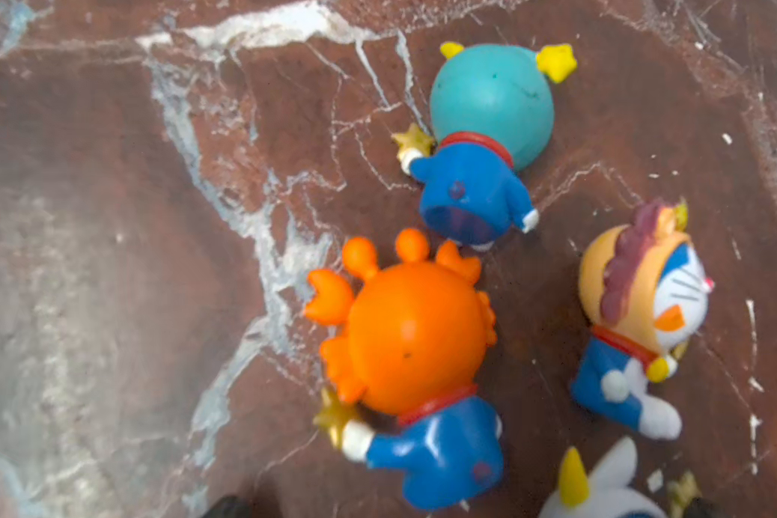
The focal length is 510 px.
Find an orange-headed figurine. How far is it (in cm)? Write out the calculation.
Position in the image: (406, 350)
Edge pixels: (329, 378), (480, 363)
Apparent span = √((480 - 329)² + (378 - 363)²) = 152 px
Real span ≈ 2.9 cm
Distance from the camera = focal length × real span / apparent span = 510 × 2.9 / 152 = 9.7 cm
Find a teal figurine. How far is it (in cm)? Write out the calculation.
Position in the image: (491, 101)
Edge pixels: (450, 239), (499, 44)
Apparent span = √((499 - 450)² + (239 - 44)²) = 201 px
Real span ≈ 4.2 cm
Distance from the camera = focal length × real span / apparent span = 510 × 4.2 / 201 = 10.7 cm
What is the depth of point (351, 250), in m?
0.11
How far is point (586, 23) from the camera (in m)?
0.15
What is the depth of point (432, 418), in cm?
9.1
